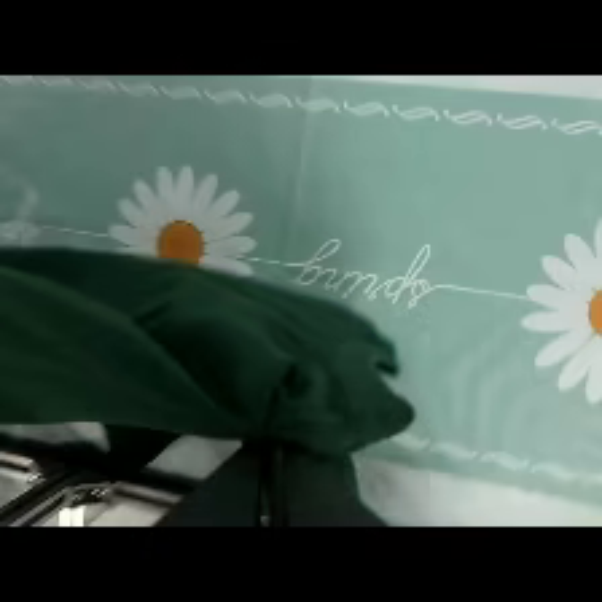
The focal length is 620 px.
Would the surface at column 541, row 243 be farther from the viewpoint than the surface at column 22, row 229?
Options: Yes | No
No

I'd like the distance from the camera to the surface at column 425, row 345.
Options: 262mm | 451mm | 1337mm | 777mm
451mm

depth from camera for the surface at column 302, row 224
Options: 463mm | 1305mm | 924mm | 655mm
463mm

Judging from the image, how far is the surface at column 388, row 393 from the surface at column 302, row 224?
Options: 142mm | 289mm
142mm

